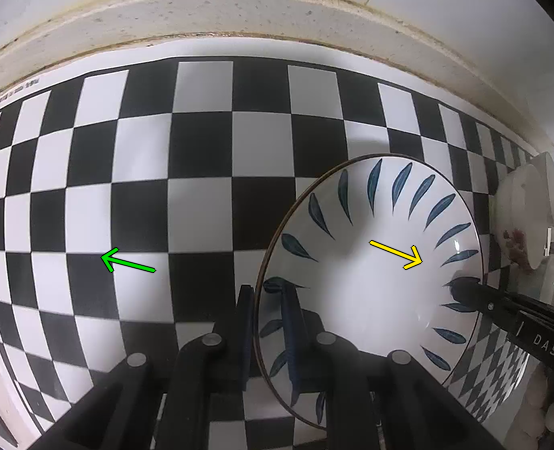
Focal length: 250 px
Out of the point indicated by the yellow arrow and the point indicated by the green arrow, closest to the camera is the point indicated by the green arrow.
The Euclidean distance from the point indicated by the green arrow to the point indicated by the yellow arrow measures 23cm.
